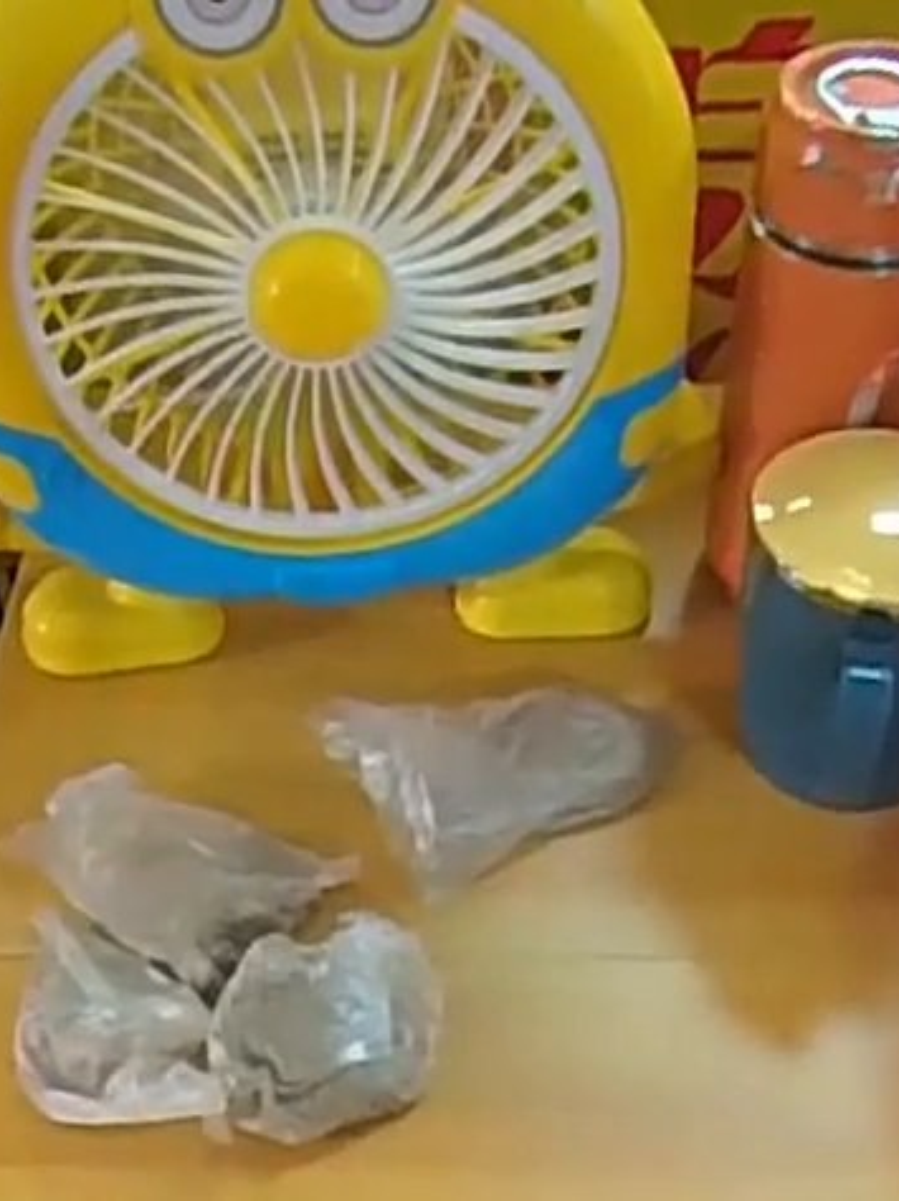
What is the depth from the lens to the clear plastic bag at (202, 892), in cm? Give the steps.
Edges: (7, 843), (355, 870)
Actual span parallel to the image plane ≈ 11.1 cm
Span in pixels = sqrt((355 - 7)^2 + (870 - 843)^2) = 349 px
Focal length ≈ 1660 px
Depth = focal length * actual span / span in pixels = 1660 * 11.1 / 349 = 52.8 cm
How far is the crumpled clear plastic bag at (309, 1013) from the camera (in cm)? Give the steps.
Edges: (209, 1029), (438, 1029)
Actual span parallel to the image plane ≈ 6.7 cm
Span in pixels = 438 - 209 = 229 px
Depth = focal length * actual span / span in pixels = 1660 * 6.7 / 229 = 48.6 cm
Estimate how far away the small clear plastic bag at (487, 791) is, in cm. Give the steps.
Edges: (326, 756), (660, 735)
Actual span parallel to the image plane ≈ 11.3 cm
Span in pixels = sqrt((660 - 326)^2 + (756 - 735)^2) = 335 px
Depth = focal length * actual span / span in pixels = 1660 * 11.3 / 335 = 56.0 cm
